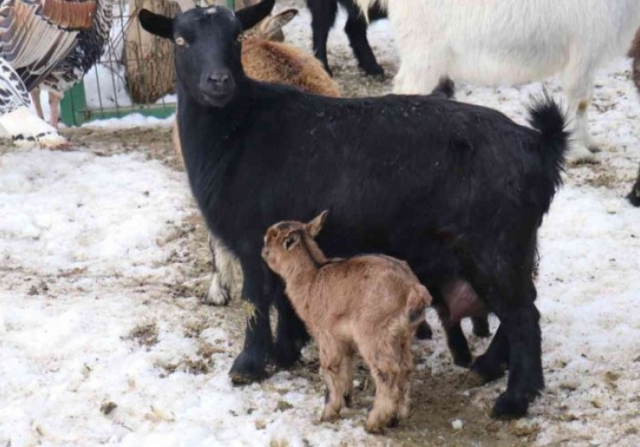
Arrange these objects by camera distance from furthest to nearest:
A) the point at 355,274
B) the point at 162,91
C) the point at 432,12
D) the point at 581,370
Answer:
the point at 162,91 > the point at 432,12 > the point at 581,370 > the point at 355,274

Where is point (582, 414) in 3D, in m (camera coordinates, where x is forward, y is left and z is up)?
(8.33, -1.10, -0.80)

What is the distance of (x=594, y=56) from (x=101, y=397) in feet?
21.0

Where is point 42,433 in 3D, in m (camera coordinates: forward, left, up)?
(8.10, 1.13, -0.85)

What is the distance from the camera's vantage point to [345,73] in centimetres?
1919

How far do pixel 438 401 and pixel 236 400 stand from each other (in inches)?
34.8

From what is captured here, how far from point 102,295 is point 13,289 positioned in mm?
488

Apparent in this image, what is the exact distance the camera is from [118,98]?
17953mm

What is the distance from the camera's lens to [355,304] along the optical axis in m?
7.64

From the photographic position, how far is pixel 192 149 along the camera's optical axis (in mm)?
8992

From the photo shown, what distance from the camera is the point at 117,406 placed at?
8469 millimetres

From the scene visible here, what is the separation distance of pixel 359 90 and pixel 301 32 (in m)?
3.39

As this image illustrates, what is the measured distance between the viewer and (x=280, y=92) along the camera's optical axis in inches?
353

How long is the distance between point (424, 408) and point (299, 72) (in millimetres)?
3277

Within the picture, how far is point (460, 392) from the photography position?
887cm

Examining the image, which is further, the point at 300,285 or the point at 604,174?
the point at 604,174

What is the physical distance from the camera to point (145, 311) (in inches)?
401

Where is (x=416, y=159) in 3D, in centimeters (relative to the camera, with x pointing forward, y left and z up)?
(816, -39, 26)

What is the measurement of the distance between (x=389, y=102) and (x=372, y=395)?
129cm

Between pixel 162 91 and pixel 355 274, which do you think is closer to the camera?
pixel 355 274

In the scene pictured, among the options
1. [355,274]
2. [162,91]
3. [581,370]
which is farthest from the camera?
[162,91]

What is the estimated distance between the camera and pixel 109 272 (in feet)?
37.8
